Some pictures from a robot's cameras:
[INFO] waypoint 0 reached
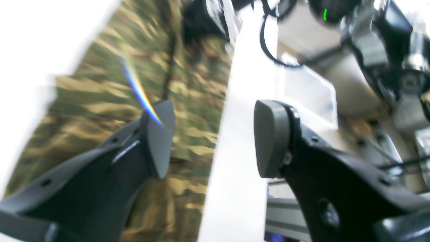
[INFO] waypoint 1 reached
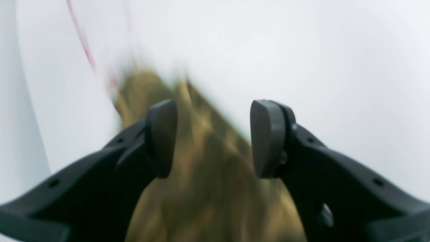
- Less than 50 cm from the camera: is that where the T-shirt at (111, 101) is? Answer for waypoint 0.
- Yes
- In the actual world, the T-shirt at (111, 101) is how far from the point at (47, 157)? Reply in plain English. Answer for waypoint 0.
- The actual distance between the T-shirt at (111, 101) and the point at (47, 157) is close to 8.2 cm.
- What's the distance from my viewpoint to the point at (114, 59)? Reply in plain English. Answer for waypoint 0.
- The point at (114, 59) appears at a camera distance of 23.4 cm.
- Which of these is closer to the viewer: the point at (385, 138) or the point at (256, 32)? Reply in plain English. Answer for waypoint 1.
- Between the point at (385, 138) and the point at (256, 32), the one that comes first in depth is the point at (385, 138).
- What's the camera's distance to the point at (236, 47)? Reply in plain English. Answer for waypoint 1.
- The point at (236, 47) appears at a camera distance of 17.0 cm.
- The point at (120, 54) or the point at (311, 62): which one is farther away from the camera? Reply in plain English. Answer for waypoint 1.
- Of the point at (120, 54) and the point at (311, 62), the more remote from the camera is the point at (120, 54).
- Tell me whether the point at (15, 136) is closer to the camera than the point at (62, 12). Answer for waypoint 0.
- Yes
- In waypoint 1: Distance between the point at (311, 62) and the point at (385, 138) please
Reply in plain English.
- A straight line from the point at (311, 62) to the point at (385, 138) would be 7.6 cm long.
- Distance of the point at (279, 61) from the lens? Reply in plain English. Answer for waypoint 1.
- From the lens, the point at (279, 61) is about 15.5 cm away.
